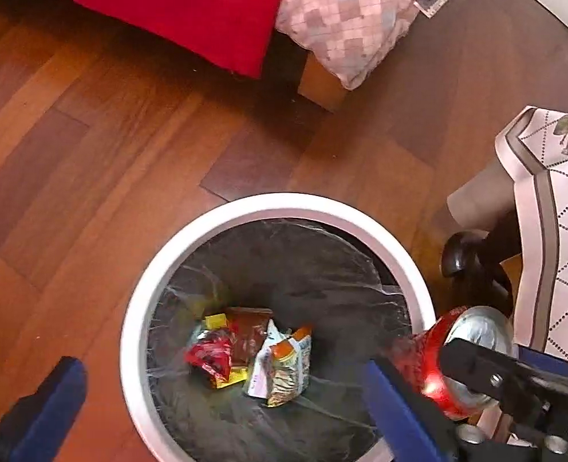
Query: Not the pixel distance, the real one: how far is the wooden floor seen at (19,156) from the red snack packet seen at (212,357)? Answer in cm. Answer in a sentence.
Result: Between the wooden floor seen at (19,156) and the red snack packet seen at (212,357), the distance is 52.6 cm.
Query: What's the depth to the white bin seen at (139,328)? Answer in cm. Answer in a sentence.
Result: The white bin seen at (139,328) has a depth from the camera of 22.7 cm.
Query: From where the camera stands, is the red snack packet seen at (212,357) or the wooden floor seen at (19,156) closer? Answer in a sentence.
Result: Of the two, the red snack packet seen at (212,357) and the wooden floor seen at (19,156), the one nearest the camera is the red snack packet.
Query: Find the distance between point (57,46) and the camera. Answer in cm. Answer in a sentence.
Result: From where the picture was taken, point (57,46) is about 61.9 cm away.
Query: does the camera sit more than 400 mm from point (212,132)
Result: yes
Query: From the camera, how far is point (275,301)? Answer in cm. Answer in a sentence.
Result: The estimated depth of point (275,301) from the camera is 46.4 cm.
